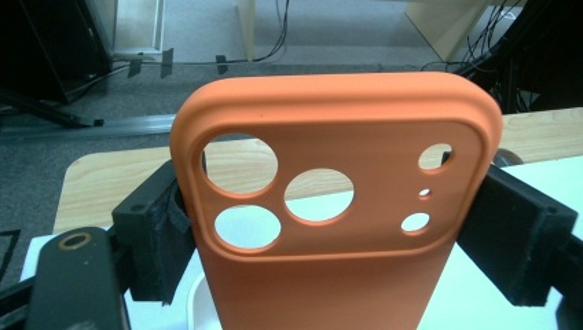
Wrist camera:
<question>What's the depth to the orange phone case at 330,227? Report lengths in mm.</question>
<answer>It's about 81 millimetres away.</answer>
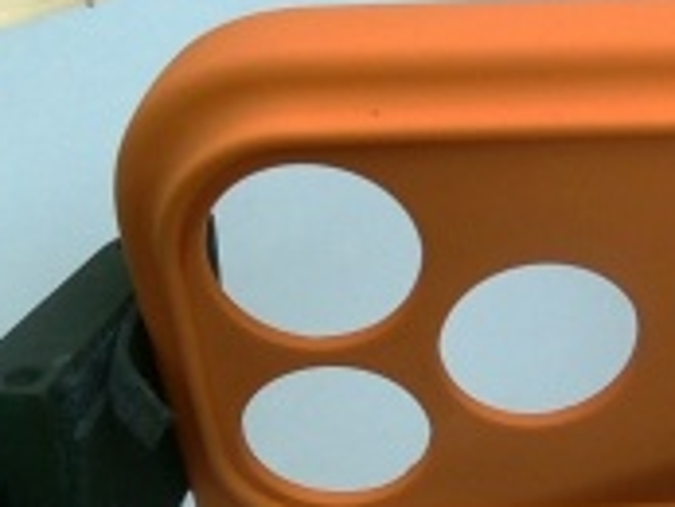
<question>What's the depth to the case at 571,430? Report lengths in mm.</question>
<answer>It's about 79 millimetres away.</answer>
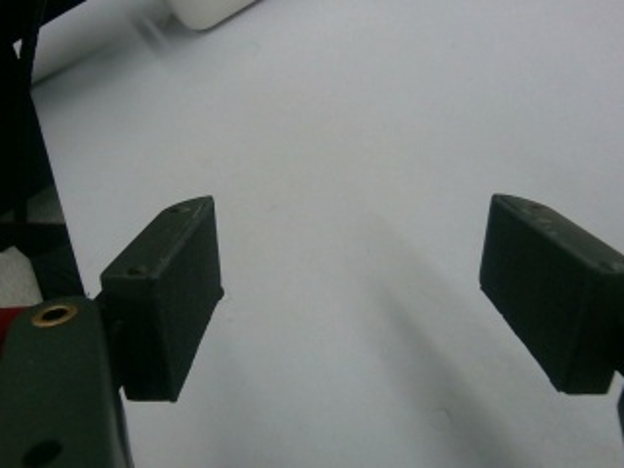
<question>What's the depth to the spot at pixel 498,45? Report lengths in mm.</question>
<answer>It's about 238 millimetres away.</answer>
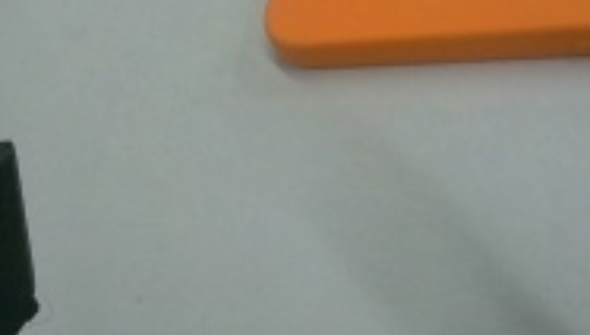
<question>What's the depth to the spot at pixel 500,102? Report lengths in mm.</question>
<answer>It's about 171 millimetres away.</answer>
